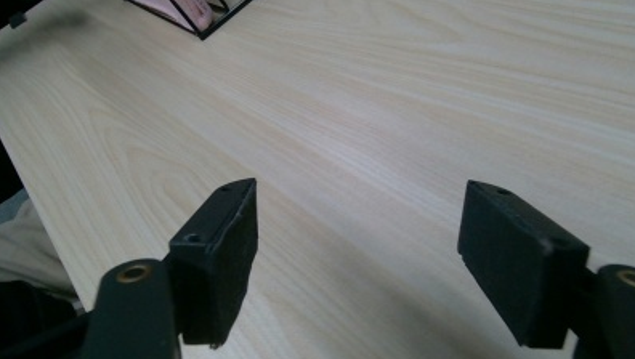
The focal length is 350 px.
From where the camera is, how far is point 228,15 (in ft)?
0.96

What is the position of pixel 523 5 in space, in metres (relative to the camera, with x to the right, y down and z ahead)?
(0.116, -0.098, 0.191)

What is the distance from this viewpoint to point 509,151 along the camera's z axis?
14.7cm

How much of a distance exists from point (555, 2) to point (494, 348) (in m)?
0.18

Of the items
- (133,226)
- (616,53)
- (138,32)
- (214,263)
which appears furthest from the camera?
(138,32)

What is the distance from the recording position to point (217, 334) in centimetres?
7.1

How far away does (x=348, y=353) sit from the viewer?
0.12m

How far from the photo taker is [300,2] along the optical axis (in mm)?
271

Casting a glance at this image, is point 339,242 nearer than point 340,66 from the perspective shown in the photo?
Yes

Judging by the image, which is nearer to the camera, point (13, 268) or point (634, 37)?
point (634, 37)

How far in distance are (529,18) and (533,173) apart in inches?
3.98

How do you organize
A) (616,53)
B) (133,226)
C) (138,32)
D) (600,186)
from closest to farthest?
(600,186) < (616,53) < (133,226) < (138,32)

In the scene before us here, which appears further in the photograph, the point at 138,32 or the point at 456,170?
the point at 138,32

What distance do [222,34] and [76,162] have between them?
14.5cm

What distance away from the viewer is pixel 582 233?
0.397ft

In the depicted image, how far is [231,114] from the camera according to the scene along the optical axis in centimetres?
22.1

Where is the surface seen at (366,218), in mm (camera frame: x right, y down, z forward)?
(21, 17, 152)

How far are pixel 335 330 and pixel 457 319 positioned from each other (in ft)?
0.14

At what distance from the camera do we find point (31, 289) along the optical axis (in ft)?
1.10

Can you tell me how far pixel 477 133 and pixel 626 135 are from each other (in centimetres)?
5.5

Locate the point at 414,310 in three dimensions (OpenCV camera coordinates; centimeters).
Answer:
(3.5, 4.7, 12.6)

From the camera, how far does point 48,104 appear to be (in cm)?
31.4

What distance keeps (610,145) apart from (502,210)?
3.75 inches
